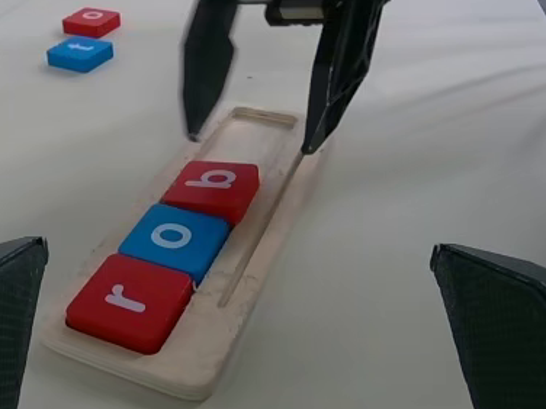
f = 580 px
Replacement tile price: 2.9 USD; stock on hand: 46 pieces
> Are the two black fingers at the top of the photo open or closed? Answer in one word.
Open
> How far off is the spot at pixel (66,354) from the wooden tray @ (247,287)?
5.8 cm
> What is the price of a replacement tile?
2.9 USD
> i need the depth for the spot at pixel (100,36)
37.1 cm
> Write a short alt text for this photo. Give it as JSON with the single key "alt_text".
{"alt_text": "Red and blue letter tiles in a wooden tray on a white surface, with black gripper fingers above"}
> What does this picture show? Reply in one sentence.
Black gripper fingers hover over a light wooden tray holding two red tiles and a blue one with white letters, while another red tile and blue tile lie on the white surface behind.
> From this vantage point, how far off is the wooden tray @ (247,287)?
17.8 cm
